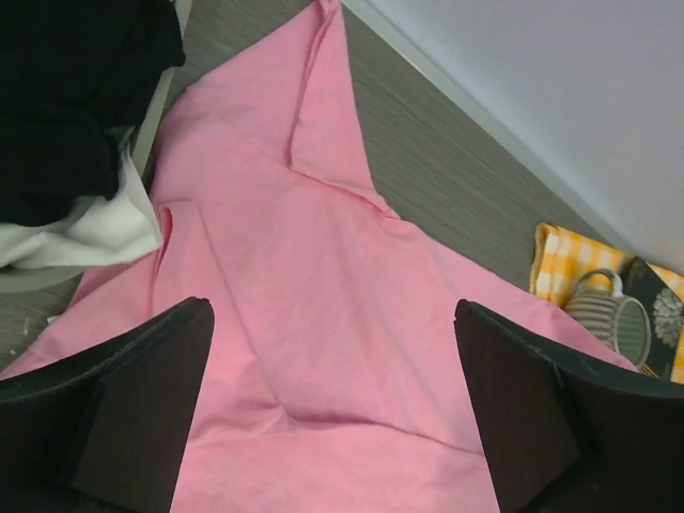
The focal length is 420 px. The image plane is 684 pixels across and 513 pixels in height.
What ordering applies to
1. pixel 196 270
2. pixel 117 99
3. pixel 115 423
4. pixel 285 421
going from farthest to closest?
pixel 285 421 > pixel 196 270 > pixel 117 99 > pixel 115 423

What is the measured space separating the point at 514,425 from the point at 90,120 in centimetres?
23.0

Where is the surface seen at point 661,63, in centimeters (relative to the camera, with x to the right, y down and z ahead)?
(28.9, -17.7, 37.7)

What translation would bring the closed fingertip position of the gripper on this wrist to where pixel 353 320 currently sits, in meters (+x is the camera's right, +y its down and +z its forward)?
(0.013, 0.040, 0.248)

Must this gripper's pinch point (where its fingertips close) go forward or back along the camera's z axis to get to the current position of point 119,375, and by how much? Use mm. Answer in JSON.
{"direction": "back", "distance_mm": 64}

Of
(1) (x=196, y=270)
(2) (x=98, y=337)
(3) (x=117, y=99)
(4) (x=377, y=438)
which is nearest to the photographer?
(3) (x=117, y=99)

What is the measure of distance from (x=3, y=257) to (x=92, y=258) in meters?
0.05

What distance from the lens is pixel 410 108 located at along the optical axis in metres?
0.44

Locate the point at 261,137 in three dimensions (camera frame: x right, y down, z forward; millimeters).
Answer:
(-69, -102, 353)

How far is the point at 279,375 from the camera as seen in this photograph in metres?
0.36

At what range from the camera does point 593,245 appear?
58.3 cm

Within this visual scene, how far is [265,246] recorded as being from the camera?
1.167 feet

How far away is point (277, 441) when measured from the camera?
355mm

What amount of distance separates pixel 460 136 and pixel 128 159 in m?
0.36

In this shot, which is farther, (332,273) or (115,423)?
(332,273)

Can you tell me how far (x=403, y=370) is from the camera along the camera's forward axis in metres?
0.42

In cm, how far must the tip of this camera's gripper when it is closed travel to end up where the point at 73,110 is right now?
16.5

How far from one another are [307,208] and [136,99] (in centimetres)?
16.5

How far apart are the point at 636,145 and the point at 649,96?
0.08 m

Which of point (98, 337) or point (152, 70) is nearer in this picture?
point (152, 70)

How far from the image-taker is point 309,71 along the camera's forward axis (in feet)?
1.22

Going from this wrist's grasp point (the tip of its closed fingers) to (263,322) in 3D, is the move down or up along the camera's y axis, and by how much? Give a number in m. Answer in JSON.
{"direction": "down", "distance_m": 0.035}

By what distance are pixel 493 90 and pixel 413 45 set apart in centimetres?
11.0

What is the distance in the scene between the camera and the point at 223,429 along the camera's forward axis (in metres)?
0.33

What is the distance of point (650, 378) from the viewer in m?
0.08

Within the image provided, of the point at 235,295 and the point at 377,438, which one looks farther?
the point at 377,438

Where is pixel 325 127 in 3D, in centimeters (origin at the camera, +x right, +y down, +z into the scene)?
(-1.6, -11.9, 38.1)
